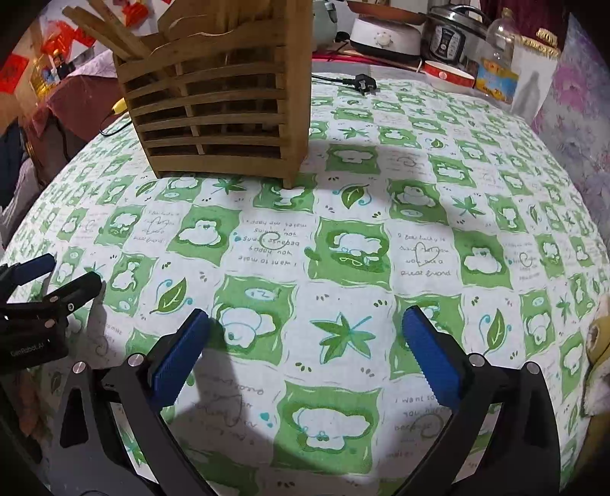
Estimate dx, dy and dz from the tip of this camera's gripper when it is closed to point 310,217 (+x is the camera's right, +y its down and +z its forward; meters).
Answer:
(0.002, -0.053, 0.018)

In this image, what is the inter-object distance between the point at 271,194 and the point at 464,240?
0.454 feet

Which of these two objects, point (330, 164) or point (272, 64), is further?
point (330, 164)

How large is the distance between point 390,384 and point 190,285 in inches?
4.60

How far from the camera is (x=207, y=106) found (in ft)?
0.420

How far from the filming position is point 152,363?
2.41 inches

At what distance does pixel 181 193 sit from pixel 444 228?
0.200m

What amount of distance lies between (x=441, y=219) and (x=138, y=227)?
22.4 cm

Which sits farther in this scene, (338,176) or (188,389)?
(338,176)

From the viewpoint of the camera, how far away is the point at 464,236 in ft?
0.436

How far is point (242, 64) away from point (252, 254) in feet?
0.368

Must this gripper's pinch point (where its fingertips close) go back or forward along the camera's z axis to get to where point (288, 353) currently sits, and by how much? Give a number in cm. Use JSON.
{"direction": "back", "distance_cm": 2.9}

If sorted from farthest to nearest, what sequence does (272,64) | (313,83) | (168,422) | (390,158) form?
(313,83), (390,158), (272,64), (168,422)

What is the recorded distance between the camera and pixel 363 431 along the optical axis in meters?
0.076

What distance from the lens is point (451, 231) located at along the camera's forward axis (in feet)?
0.447

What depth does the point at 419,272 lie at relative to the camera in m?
0.121

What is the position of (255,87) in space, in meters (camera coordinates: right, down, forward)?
(-0.030, -0.091, 0.112)

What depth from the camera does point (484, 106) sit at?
310mm

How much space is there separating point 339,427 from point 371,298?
0.066 metres

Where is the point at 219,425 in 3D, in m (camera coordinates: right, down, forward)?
(-0.039, 0.083, 0.078)

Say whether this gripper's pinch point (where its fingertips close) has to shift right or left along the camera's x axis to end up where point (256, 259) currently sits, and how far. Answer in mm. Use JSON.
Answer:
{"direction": "left", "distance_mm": 29}

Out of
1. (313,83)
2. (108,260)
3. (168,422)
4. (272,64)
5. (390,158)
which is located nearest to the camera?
(168,422)

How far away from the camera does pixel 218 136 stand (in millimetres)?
143

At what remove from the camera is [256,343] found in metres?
0.103

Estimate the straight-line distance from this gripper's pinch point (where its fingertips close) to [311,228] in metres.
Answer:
0.048

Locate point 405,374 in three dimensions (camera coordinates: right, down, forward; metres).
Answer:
(0.046, 0.060, 0.090)

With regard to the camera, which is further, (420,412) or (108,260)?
(108,260)
